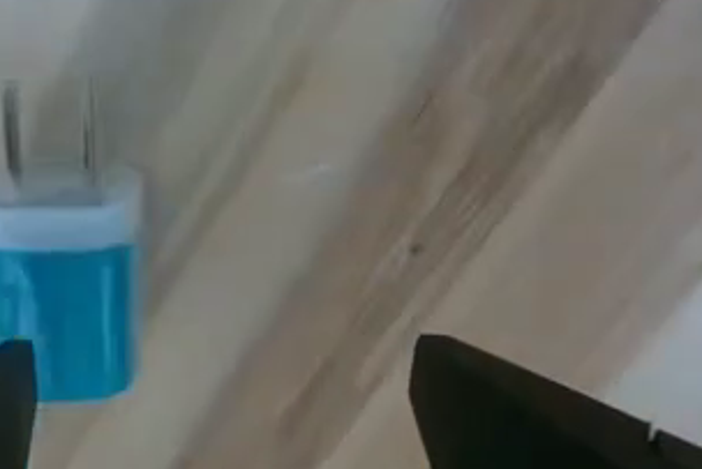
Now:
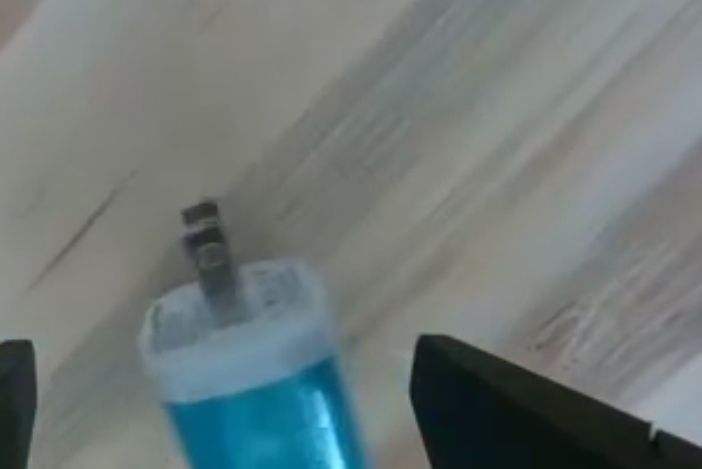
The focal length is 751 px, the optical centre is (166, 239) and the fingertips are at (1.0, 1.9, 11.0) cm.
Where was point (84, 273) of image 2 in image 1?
out of view
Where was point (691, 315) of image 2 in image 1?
[559, 79]
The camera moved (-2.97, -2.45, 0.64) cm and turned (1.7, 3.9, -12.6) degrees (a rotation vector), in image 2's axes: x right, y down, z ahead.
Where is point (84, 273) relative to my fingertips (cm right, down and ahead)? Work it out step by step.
Same point in image 1: out of view, so can't triangulate
Estimated depth ≈ 13.4 cm
Right of the camera = (x - centre x) · depth / focal length = (84 - 166) · 13.4 / 751 = -1.5 cm
Down from the camera = (y - centre y) · depth / focal length = (273 - 239) · 13.4 / 751 = 0.6 cm
From the fingertips = (right, down, depth) - fingertips = (-1.5, 0.6, 13.4) - (1.0, 1.9, 11.0) = (-2.5, -1.3, 2.4) cm
Between the fingers? no
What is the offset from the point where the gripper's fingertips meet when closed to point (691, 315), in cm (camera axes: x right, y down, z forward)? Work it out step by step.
Same point in image 1: (559, 79)
Lens distortion: small
With the camera's turn undone = (559, 79) rotated by (-1.7, -3.9, 12.6) degrees = (517, 187)
Shift in x = 517 - 691 = -174 px
Pixels from centre = 517 - 166 = 351 px
Depth = (focal length · move right - pixels from centre · move ahead) / shift = (751 · (-2.97) - 351 · 0.64) / (-174) = (-2230.47 - 224.64) / (-174) = -2455.11 / (-174) = 14.1 cm
Right of the camera = (x - centre x) · depth / focal length = (691 - 166) · 14.1 / 751 = 9.9 cm
Down from the camera = (y - centre y) · depth / focal length = (315 - 239) · 14.1 / 751 = 1.4 cm
From the fingertips = (right, down, depth) - fingertips = (9.9, 1.4, 14.1) - (1.0, 1.9, 11.0) = (8.9, -0.5, 3.1) cm
Between the fingers? no
